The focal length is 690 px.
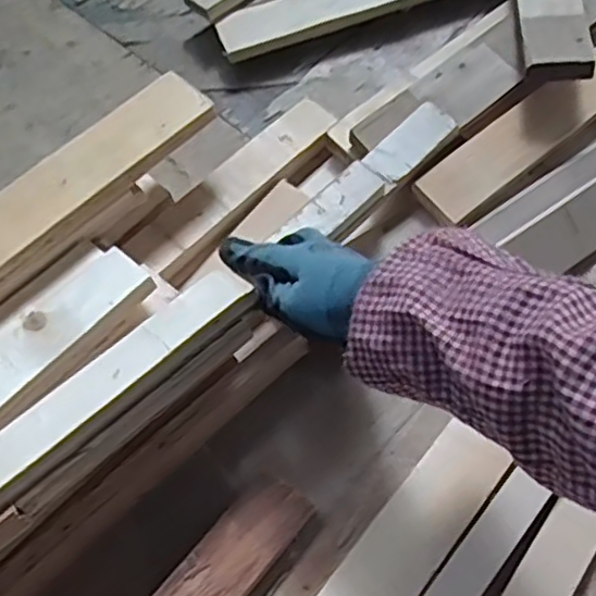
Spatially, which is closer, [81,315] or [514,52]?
[81,315]

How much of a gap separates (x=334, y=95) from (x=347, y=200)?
18.4 cm

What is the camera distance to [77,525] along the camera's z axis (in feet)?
1.529

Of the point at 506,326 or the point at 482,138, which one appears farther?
the point at 482,138

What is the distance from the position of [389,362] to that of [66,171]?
30.4cm

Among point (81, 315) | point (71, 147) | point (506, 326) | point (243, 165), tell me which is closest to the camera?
point (506, 326)

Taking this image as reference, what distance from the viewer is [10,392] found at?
0.454m

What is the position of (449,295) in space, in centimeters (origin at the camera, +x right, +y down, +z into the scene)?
(7.4, -0.1, 33.3)

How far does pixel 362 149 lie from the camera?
0.581m

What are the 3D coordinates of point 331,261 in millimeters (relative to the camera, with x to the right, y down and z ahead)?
(21, -21, 411)

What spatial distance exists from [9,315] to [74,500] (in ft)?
0.459

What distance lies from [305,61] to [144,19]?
169 mm

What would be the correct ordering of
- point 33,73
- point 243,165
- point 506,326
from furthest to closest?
1. point 33,73
2. point 243,165
3. point 506,326

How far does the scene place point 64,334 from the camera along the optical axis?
18.63 inches

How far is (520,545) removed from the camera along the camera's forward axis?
0.437 metres

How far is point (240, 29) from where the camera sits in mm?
689

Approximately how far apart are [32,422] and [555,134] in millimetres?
454

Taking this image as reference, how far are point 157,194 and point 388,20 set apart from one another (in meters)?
0.294

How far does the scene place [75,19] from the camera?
0.741 metres

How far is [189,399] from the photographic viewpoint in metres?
0.497

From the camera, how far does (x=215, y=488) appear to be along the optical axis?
0.509 meters

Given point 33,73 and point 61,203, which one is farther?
point 33,73

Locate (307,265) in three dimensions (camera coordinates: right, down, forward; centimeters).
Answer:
(0.7, -1.9, 42.1)
